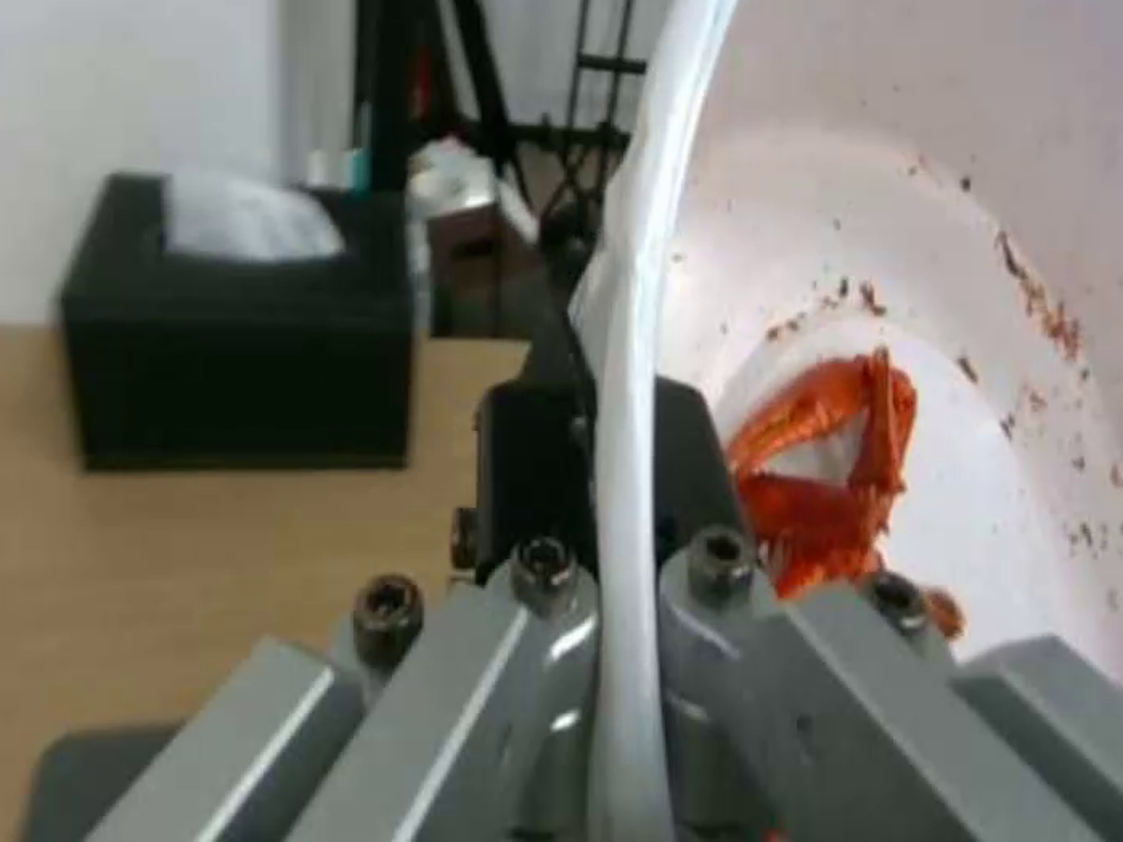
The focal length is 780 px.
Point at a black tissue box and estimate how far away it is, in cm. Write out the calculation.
Position in the image: (236, 336)
Endpoints: (60, 322), (412, 322)
Size in pixels = 412 − 60 = 352 px
Actual size ≈ 19.3 cm
Depth = focal length × actual size / size in pixels = 780 × 19.3 / 352 = 42.8 cm
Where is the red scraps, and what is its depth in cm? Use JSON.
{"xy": [824, 516], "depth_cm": 20.1}
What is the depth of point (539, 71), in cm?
288.6
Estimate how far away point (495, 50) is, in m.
2.833
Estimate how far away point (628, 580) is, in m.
0.103
